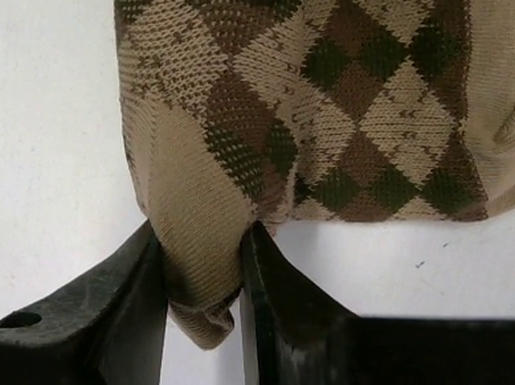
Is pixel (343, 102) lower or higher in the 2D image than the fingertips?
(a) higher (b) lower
(a) higher
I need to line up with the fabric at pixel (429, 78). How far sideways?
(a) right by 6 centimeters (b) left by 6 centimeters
(a) right by 6 centimeters
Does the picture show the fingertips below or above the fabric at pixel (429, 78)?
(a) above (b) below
(b) below
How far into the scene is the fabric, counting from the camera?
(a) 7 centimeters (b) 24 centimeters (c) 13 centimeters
(c) 13 centimeters
